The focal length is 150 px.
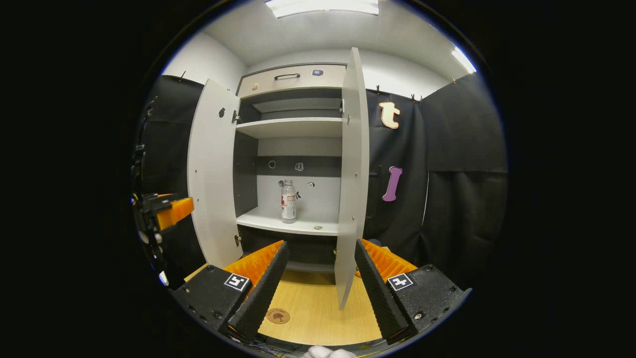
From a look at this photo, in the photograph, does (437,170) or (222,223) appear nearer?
(222,223)

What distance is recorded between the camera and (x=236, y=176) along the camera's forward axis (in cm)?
59.9

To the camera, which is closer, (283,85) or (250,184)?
(283,85)

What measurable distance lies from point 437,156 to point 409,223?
26.95 inches

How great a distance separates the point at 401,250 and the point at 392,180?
766 millimetres

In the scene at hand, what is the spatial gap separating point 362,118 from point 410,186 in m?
1.047

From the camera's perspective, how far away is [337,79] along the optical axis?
41.7 cm

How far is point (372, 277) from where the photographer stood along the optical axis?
8.7 cm

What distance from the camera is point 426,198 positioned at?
1.019m

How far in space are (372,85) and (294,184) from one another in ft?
3.709

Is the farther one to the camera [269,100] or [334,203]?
[334,203]

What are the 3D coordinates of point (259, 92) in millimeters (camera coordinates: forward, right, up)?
(452, -251, 471)

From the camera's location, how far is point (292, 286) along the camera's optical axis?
0.539m

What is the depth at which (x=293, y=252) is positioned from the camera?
25.42 inches

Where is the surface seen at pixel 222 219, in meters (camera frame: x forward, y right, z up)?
(0.501, -0.384, -0.128)

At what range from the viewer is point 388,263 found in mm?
94

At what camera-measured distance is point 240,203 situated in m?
0.644

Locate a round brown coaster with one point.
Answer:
[277, 315]

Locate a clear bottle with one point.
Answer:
[287, 201]
